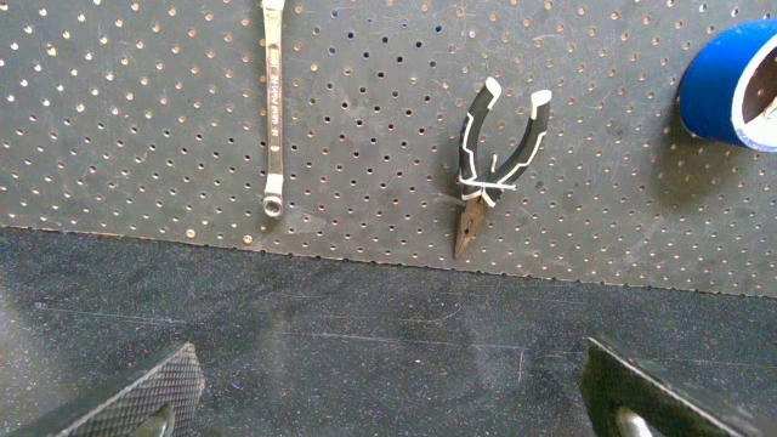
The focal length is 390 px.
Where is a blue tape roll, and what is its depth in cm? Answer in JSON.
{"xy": [724, 96], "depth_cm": 28.0}
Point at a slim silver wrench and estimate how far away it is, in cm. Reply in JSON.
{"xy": [276, 125], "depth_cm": 31.5}
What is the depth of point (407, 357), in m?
0.29
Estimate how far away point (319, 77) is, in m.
0.30
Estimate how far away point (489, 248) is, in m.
0.38
